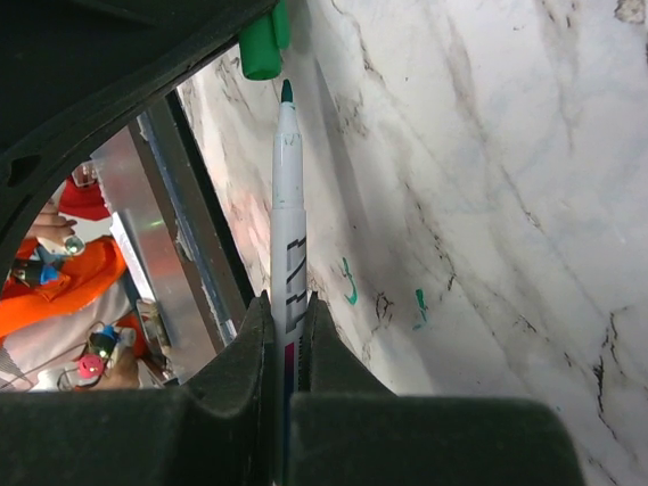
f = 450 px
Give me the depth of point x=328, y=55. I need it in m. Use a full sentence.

The estimated depth of point x=328, y=55 from the camera is 0.126 meters.

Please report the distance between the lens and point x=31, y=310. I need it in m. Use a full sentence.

In camera coordinates, point x=31, y=310 has a depth of 0.943 meters.

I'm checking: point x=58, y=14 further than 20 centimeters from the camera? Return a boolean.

false

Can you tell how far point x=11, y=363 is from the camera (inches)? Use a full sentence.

The estimated depth of point x=11, y=363 from the camera is 37.1 inches.

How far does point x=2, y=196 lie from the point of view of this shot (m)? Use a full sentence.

In this image, the depth of point x=2, y=196 is roughly 0.089 meters.

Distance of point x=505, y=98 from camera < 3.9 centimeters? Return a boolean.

false

